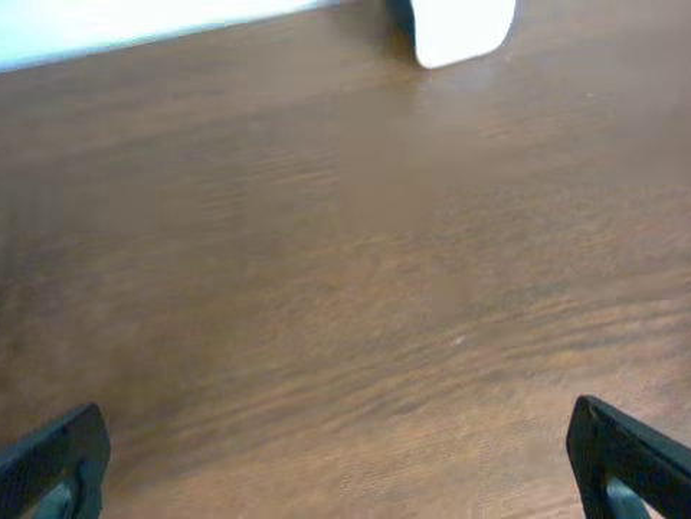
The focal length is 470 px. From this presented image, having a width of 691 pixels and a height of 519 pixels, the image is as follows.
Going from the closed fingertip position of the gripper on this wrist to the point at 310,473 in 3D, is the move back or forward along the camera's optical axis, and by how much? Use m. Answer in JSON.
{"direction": "forward", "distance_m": 0.147}

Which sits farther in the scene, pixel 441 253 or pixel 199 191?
pixel 199 191

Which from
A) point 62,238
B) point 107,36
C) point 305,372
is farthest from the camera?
point 107,36

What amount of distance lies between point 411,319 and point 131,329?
0.579ft

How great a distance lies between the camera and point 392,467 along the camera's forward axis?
0.24m

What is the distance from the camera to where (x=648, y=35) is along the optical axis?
417 millimetres

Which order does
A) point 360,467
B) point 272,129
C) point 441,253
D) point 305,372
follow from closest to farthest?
point 360,467
point 305,372
point 441,253
point 272,129

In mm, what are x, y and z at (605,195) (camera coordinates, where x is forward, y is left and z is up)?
(324, -180, 44)

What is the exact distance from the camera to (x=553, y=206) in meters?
0.32

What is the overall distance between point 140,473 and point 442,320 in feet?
0.62

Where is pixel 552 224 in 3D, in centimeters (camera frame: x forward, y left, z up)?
(31.4, -13.9, 2.4)

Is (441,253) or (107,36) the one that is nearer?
(441,253)

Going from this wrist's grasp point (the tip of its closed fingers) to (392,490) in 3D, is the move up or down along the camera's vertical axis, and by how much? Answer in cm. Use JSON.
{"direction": "down", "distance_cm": 8.3}

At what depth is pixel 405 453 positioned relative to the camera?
24.4 cm

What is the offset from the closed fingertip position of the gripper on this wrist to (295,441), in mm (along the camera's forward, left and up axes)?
(156, 25, -64)

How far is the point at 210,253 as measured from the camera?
12.73 inches

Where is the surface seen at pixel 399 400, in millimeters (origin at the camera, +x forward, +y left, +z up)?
(259, -30, -78)

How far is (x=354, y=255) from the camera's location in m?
0.31

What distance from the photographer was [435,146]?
0.36m

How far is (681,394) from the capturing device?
0.25 m

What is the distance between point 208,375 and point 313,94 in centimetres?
25.6

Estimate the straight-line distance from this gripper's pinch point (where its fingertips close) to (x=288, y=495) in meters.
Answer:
0.17

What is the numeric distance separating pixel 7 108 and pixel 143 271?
0.851ft

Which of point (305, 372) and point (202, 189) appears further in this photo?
point (202, 189)

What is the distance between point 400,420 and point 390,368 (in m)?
0.03

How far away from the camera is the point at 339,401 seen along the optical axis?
10.28 inches
